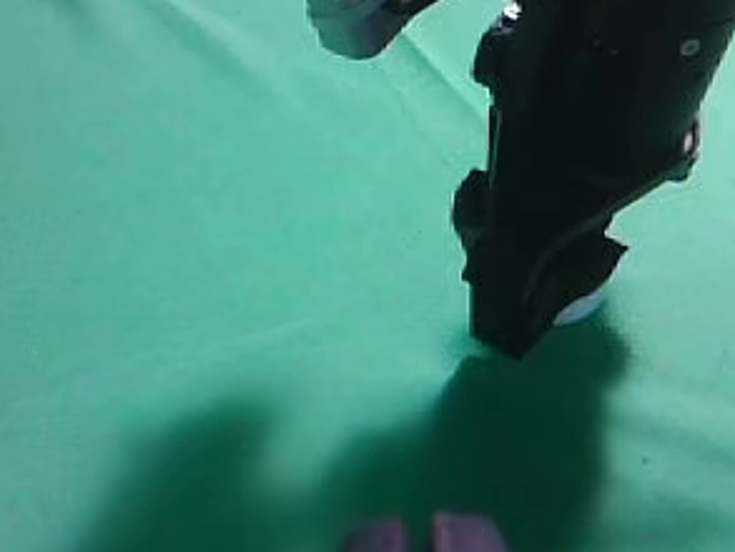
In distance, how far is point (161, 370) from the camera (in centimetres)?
43.9

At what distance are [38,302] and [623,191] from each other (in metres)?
0.224

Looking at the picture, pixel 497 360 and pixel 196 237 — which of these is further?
pixel 196 237

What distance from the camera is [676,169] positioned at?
0.370 m

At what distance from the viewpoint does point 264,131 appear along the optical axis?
0.545 meters

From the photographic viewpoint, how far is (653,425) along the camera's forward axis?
1.390 feet

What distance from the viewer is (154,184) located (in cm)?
51.7

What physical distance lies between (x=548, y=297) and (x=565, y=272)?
0.036 feet

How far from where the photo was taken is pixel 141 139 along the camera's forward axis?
0.539 meters

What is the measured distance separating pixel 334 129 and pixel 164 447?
189 millimetres

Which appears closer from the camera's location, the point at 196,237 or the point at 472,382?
the point at 472,382

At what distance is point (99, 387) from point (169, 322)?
0.038m

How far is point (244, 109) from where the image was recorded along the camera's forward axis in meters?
0.557

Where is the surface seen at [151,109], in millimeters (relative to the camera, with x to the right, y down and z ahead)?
(-96, -75, 556)

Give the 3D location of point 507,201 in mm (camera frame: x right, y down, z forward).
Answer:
(43, -23, 379)

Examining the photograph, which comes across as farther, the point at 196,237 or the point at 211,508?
the point at 196,237

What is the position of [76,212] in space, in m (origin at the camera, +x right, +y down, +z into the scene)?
(-0.117, -0.026, 0.503)

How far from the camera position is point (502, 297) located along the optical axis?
0.403 metres

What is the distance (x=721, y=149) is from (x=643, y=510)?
8.12 inches

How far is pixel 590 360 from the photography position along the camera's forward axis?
0.446 metres

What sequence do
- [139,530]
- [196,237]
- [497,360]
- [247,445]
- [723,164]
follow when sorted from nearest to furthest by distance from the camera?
[139,530], [247,445], [497,360], [196,237], [723,164]

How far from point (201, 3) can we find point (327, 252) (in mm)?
197

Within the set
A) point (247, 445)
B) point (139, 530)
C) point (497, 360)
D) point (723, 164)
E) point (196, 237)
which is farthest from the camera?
point (723, 164)
